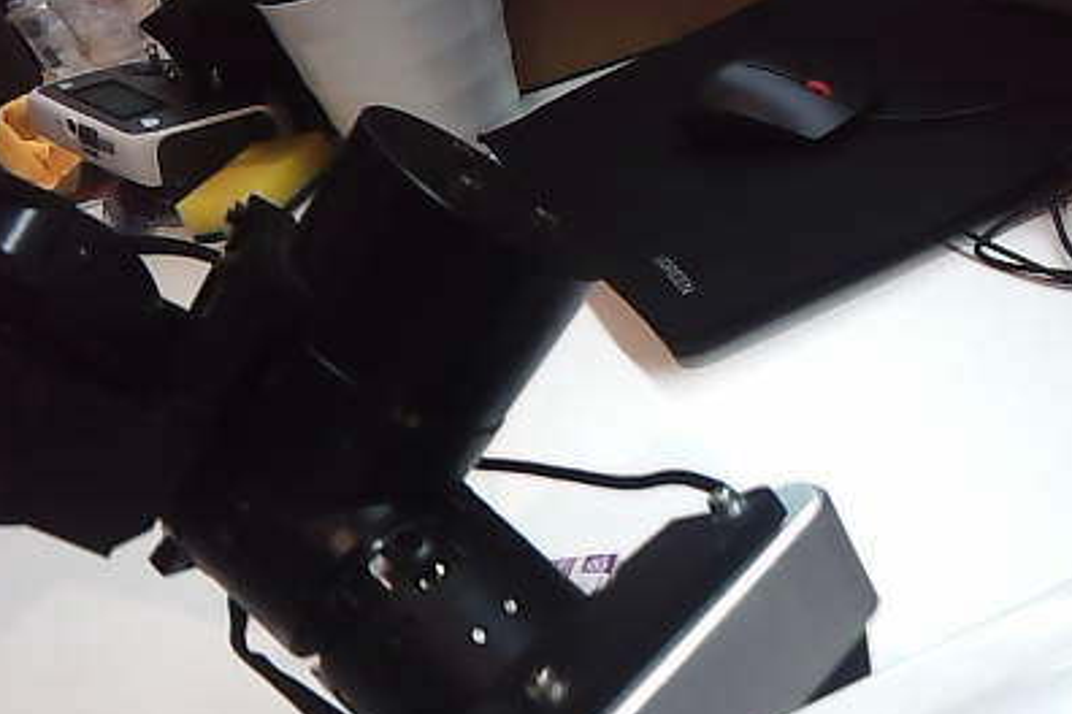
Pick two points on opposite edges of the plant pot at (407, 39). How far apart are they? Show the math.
Real size ~ 13.5 cm
Edge pixels: (315, 91), (501, 18)
Size in the image = sqrt((501 - 315)**2 + (91 - 18)**2) = 200 px
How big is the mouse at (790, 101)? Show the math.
Real size ~ 9.3 cm
Edge pixels: (694, 98), (865, 104)
Size in the image = sqrt((865 - 694)**2 + (104 - 98)**2) = 171 px
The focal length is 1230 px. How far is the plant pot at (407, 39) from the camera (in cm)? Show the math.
Distance = focal length * real size / size in the image = 1230 * 13.5 / 200 = 83.0 cm
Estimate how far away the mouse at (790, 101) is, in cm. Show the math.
Distance = focal length * real size / size in the image = 1230 * 9.3 / 171 = 66.9 cm
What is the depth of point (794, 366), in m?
0.518
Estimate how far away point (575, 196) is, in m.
0.681
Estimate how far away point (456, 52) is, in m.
0.812
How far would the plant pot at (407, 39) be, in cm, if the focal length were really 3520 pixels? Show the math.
Distance = focal length * real size / size in the image = 3520 * 13.5 / 200 = 237.6 cm
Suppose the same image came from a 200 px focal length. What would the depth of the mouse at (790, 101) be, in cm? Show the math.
Distance = focal length * real size / size in the image = 200 * 9.3 / 171 = 10.9 cm
